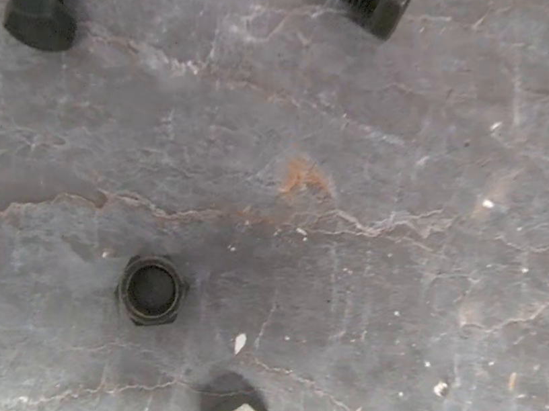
Find the depth of the lone black nut. I need it in centimeters. Reply in plain English. The lone black nut appears at a camera distance of 14.6 cm.
